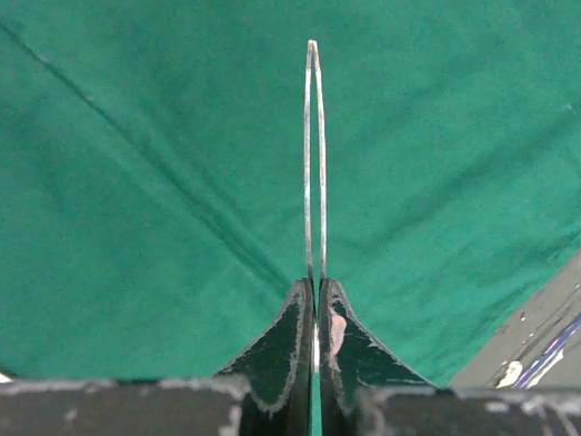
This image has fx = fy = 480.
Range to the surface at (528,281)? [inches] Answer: That's 11.1 in.
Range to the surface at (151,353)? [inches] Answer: That's 9.2 in.
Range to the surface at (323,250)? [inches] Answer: That's 9.3 in.
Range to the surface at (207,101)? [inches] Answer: That's 8.3 in.
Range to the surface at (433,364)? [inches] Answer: That's 11.0 in.
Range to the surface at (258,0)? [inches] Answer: That's 8.2 in.
